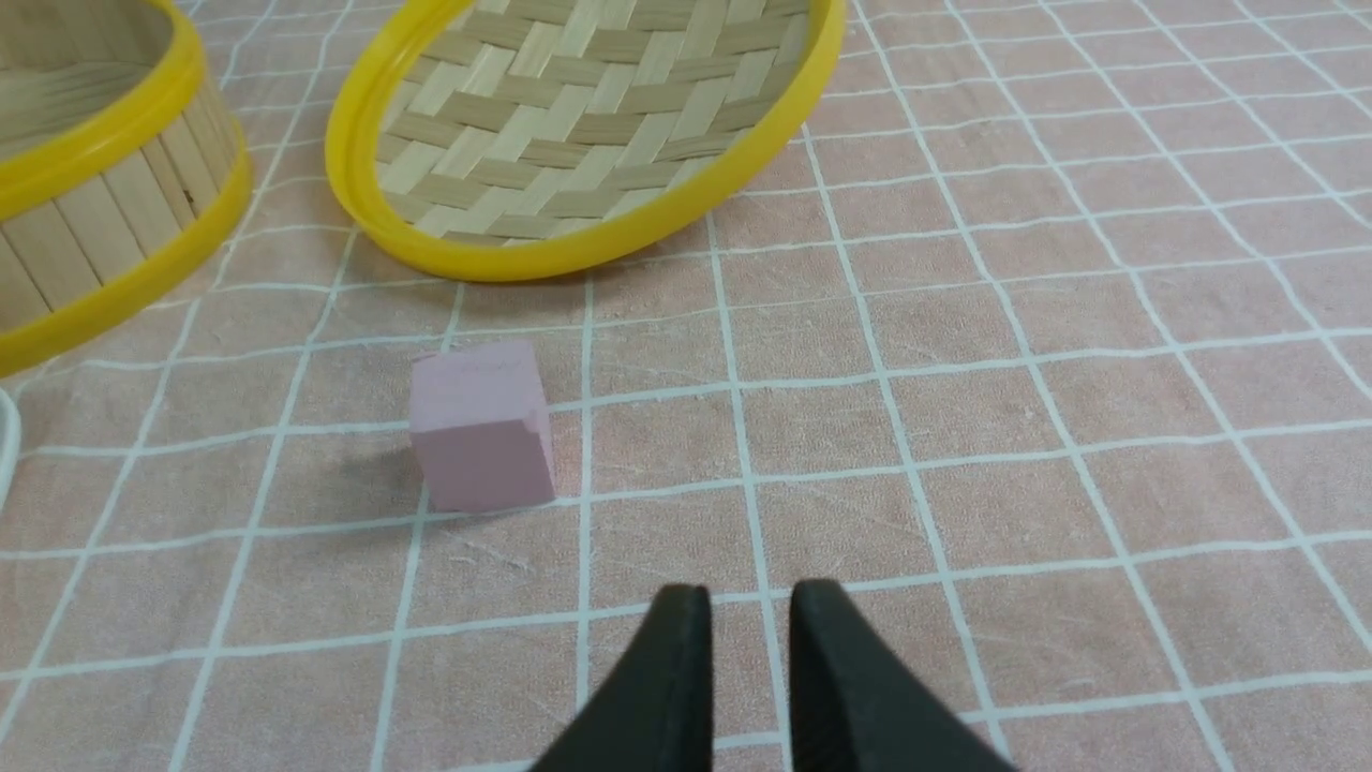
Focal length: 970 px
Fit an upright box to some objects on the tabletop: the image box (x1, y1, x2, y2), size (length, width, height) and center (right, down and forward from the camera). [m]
- pink cube: [409, 340, 555, 513]; [0.036, 0.033, 0.035]; [-0.056, 0.014, 0.281] m

